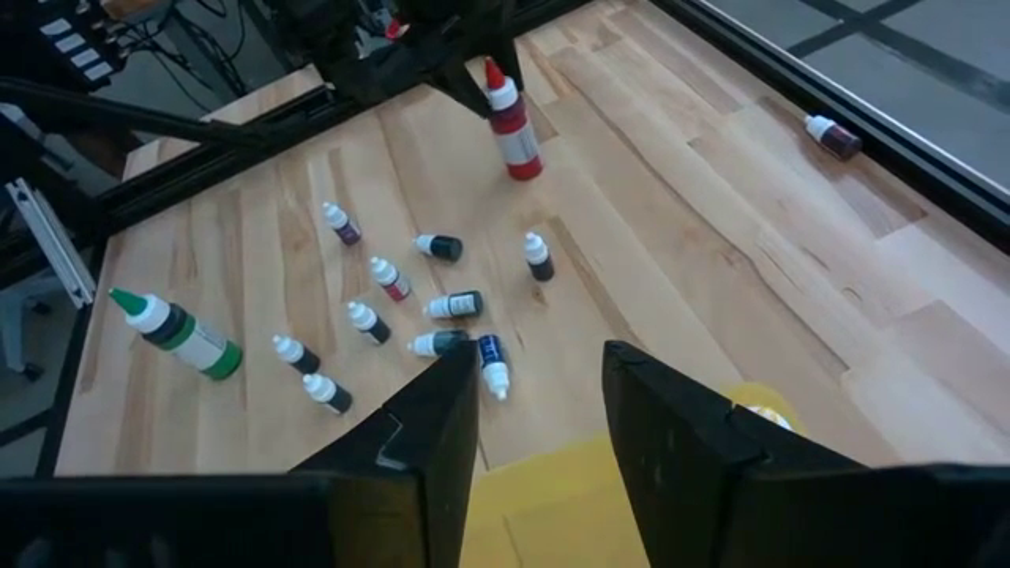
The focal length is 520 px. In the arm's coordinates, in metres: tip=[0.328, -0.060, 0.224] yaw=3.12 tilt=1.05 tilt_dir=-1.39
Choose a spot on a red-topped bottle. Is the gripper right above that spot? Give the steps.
Red-topped bottle: pixel (510, 120)
Where the gripper would land: (658, 558)
Offset right in the image: about -0.058 m
Offset up in the image: about 0.319 m
Image right, in the arm's axes = (cos(yaw), sin(yaw)) = (cos(3.12), sin(3.12)) = (-1.000, 0.022)
Image up, in the arm's axes = (-sin(yaw), cos(yaw)) = (-0.022, -1.000)
Move = offset right * image right + offset up * image up = -0.058 * (-1.000, 0.022) + 0.319 * (-0.022, -1.000) = (0.051, -0.320) m
Target = tip + move = (0.328, -0.060) + (0.051, -0.320) = (0.379, -0.380) m
Length of the move = sqrt(0.051^2 + (-0.320)^2) = 0.324 m
Lined up (within 0.02 m)? 0.324 >= 0.02, so no
